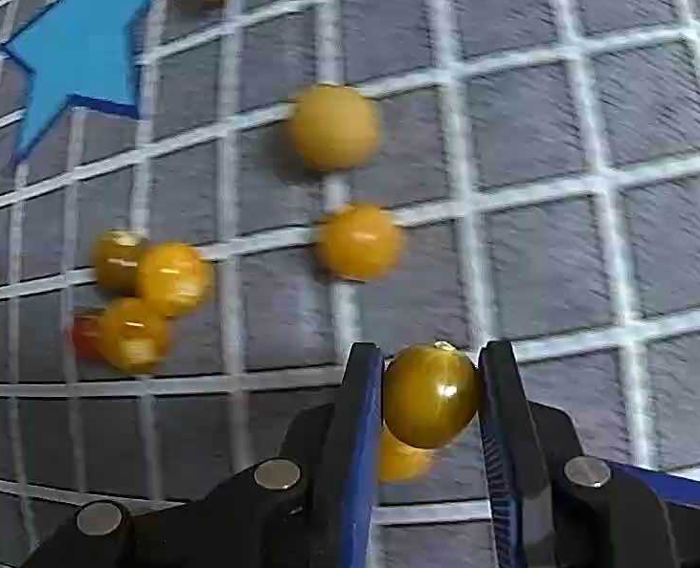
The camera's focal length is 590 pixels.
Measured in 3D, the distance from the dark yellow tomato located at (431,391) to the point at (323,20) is 0.141 metres.
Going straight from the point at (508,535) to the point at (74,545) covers 0.055 metres.
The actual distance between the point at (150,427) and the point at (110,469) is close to 0.028 metres.
